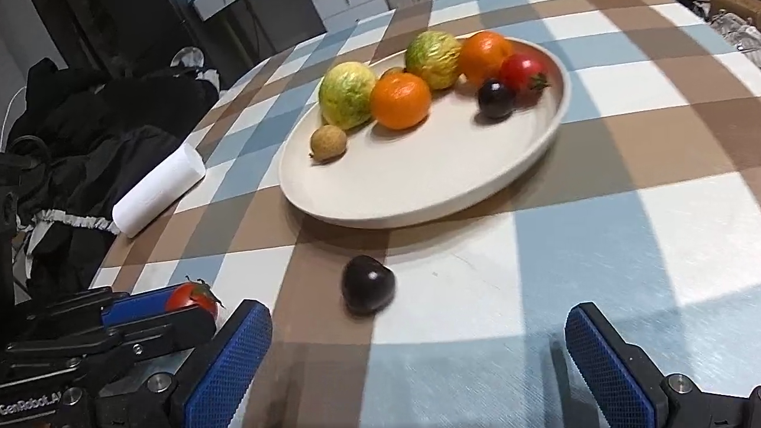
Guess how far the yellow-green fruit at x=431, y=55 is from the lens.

24.3 centimeters

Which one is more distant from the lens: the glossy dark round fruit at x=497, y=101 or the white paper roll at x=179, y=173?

the white paper roll

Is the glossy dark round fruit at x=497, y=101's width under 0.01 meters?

no

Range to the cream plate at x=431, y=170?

21.6 centimeters

